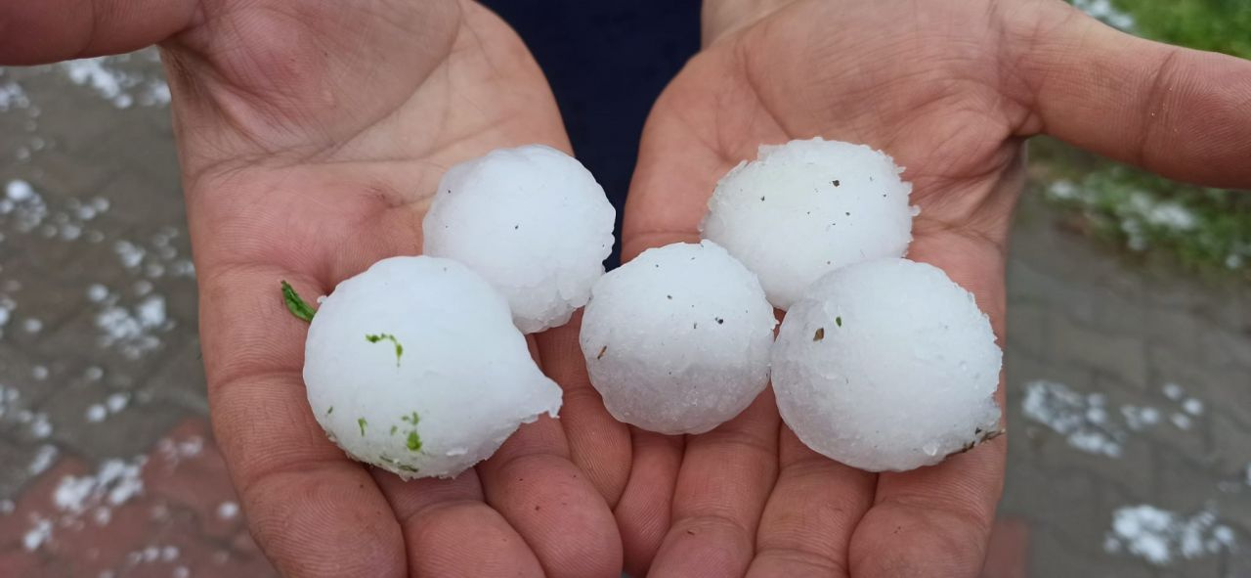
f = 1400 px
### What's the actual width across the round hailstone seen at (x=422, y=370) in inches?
Somewhere near 1.5 inches.

